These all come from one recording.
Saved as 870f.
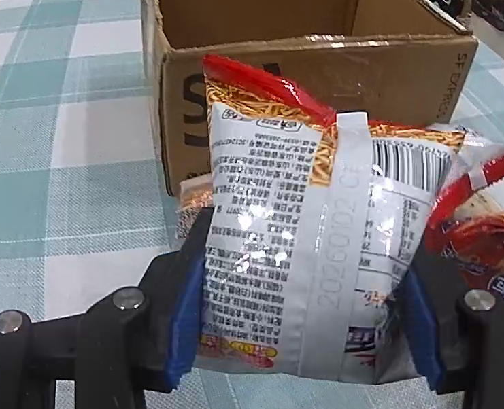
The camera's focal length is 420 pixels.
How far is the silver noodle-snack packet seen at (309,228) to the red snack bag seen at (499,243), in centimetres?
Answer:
approx 16.5 centimeters
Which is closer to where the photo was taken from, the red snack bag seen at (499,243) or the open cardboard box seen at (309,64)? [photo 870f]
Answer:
the red snack bag
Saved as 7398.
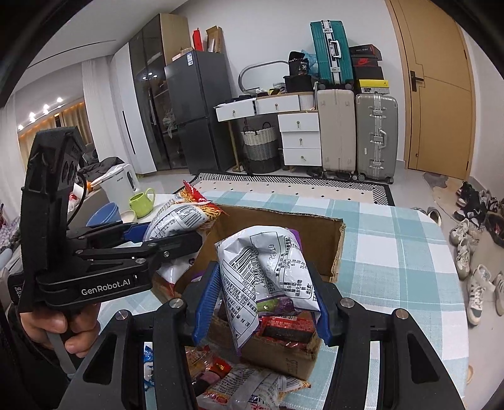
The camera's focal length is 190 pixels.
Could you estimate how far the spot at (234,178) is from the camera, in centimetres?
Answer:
Depth: 233.3 centimeters.
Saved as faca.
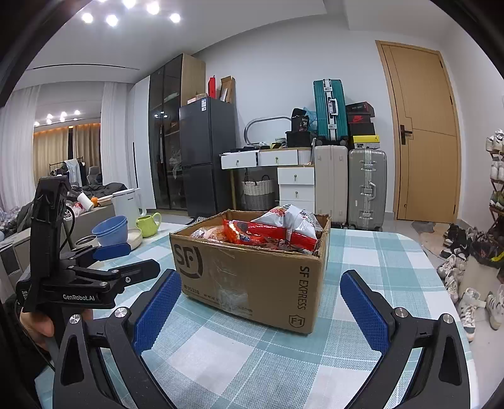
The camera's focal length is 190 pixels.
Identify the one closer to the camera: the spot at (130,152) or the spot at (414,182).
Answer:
The spot at (414,182) is closest.
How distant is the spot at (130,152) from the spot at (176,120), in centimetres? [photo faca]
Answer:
approx 143.7 centimeters
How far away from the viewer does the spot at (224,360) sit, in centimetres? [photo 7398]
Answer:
Close to 20.1 centimeters.
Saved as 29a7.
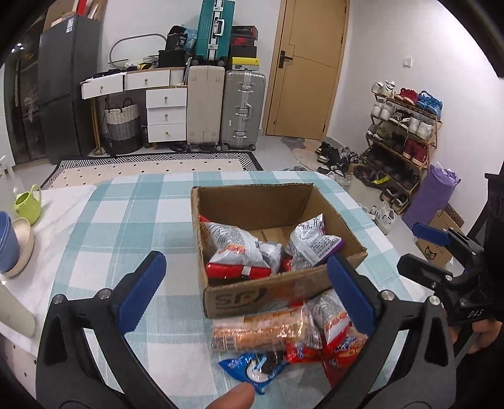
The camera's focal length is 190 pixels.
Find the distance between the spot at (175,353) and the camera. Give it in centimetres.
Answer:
Its depth is about 20.8 centimeters.
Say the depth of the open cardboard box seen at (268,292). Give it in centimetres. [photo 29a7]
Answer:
Looks like 22.5 centimeters.
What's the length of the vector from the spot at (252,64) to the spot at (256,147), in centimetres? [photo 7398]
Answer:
Roughly 130.7 centimeters in a straight line.
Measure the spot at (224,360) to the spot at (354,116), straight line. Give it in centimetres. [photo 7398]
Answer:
The distance is about 184.9 centimeters.
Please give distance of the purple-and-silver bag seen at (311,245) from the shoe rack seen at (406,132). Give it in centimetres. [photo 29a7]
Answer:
Approximately 202.9 centimeters.
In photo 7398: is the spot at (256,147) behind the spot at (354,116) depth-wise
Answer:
Yep
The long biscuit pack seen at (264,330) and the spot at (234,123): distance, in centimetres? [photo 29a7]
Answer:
Just about 188.2 centimeters.
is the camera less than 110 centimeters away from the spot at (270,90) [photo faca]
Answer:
Nope
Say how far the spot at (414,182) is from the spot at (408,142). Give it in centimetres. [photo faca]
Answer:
I get 58.5 centimeters.
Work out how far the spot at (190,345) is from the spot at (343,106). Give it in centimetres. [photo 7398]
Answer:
I'd say 185.3 centimeters.
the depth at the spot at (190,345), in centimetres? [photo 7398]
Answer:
Around 6.2 centimeters.
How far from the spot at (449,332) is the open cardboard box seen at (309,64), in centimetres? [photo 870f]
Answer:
That's roughly 21.7 centimeters.
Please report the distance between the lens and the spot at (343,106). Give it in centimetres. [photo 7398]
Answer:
Roughly 139.4 centimeters from the viewpoint.
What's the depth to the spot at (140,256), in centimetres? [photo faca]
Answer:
Around 48.9 centimeters.
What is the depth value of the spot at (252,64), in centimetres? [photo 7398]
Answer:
It's about 204.7 centimeters away.
